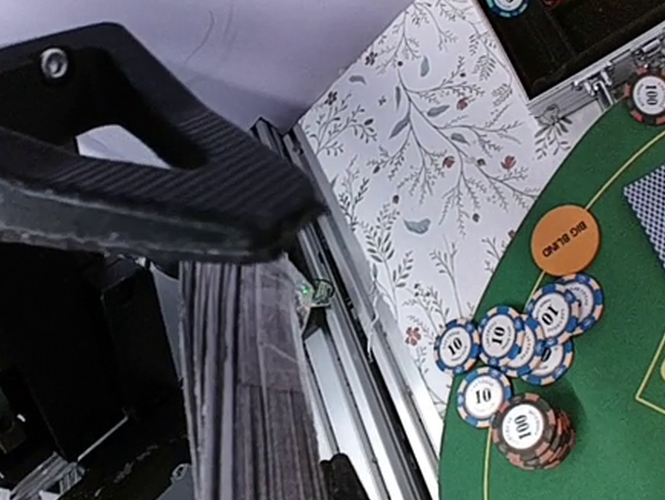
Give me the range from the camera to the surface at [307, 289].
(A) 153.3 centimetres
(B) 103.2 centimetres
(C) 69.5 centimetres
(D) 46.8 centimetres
D

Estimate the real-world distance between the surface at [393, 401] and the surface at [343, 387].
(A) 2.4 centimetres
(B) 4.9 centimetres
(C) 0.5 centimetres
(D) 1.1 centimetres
B

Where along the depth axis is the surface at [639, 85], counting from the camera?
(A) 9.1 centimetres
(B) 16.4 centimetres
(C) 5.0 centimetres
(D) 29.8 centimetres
D

